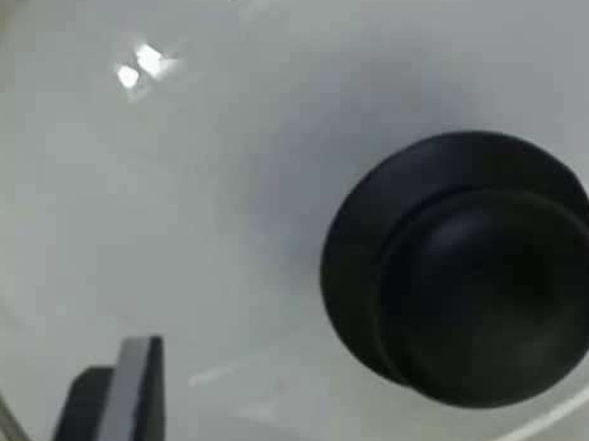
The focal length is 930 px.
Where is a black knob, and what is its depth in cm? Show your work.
Pixel: (461, 250)
Edges: (463, 132), (463, 406)
Size in the image = 406 − 132 = 274 px
True size ≈ 5.9 cm
Distance from the camera = focal length × true size ÷ size in the image = 930 × 5.9 ÷ 274 = 20.0 cm
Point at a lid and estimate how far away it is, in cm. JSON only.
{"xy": [444, 104], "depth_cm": 23.6}
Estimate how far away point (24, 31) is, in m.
0.222
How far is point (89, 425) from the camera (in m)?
0.129
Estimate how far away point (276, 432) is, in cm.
26.5
